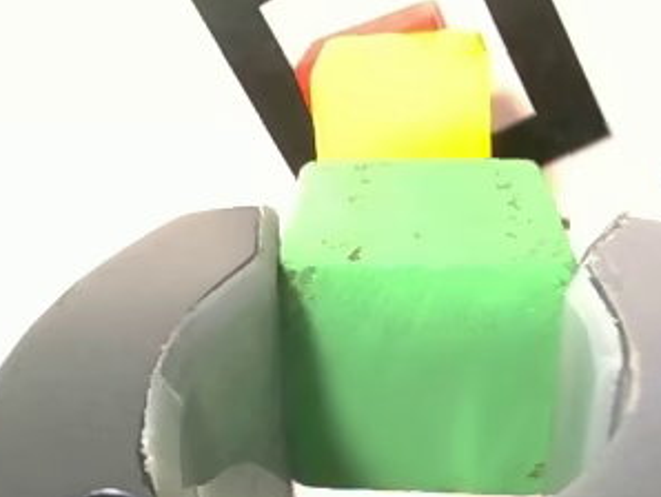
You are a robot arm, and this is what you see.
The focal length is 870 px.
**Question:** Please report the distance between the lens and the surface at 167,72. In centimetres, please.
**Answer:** 28.7 cm

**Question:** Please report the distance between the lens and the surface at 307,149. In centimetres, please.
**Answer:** 29.3 cm

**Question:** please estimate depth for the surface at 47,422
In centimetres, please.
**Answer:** 7.9 cm

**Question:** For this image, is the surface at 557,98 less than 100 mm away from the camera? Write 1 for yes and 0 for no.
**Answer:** 0

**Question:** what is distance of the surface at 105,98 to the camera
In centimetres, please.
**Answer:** 29.2 cm

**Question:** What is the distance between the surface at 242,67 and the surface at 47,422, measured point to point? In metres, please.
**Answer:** 0.218 m

